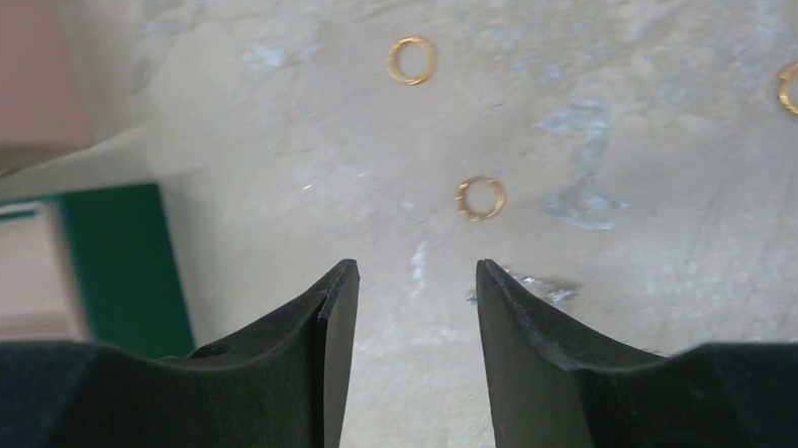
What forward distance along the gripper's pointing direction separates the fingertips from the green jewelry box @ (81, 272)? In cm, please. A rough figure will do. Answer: 3
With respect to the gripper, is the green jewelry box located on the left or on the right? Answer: left
